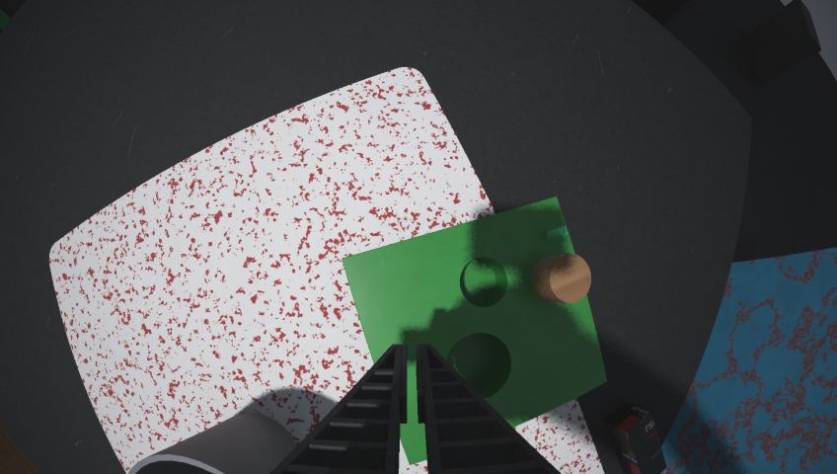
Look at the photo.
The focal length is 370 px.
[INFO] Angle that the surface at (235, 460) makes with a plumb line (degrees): 7
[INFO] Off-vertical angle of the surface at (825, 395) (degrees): 0
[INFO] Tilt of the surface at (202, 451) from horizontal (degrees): 83
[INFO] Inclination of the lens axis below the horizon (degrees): 79
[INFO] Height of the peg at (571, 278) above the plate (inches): 1
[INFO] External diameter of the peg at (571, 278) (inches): 1
